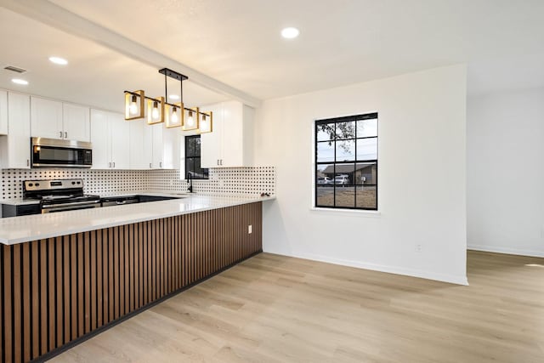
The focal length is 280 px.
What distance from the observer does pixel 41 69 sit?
9.91 feet

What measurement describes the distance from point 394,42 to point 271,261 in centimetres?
305

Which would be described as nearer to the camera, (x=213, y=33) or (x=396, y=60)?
(x=213, y=33)

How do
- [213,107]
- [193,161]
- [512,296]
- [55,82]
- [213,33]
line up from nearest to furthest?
[213,33] < [512,296] < [55,82] < [213,107] < [193,161]

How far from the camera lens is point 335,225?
12.7ft

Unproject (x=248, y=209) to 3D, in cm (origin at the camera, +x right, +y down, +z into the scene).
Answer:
(-35, 42, 415)

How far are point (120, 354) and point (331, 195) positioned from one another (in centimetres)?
299

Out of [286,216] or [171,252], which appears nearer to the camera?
[171,252]

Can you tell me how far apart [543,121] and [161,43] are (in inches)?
204

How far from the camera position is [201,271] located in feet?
10.5

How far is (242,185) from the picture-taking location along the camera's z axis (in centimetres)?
462

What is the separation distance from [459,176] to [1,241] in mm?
3961

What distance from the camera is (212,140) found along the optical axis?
4.51 metres

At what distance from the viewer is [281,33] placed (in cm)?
234

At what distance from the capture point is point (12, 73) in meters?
3.14

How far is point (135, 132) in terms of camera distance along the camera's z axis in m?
5.35

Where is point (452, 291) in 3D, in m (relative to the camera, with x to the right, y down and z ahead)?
(1.91, 1.16, 2.91)

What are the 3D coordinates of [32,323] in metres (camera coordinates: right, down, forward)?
(-1.55, 0.92, 1.78)

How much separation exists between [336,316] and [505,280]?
229cm

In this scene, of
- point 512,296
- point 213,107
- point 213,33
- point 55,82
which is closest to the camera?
point 213,33

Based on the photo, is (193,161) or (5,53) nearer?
(5,53)

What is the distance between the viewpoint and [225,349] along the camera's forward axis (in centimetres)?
198

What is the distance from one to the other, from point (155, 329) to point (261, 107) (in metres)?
3.32
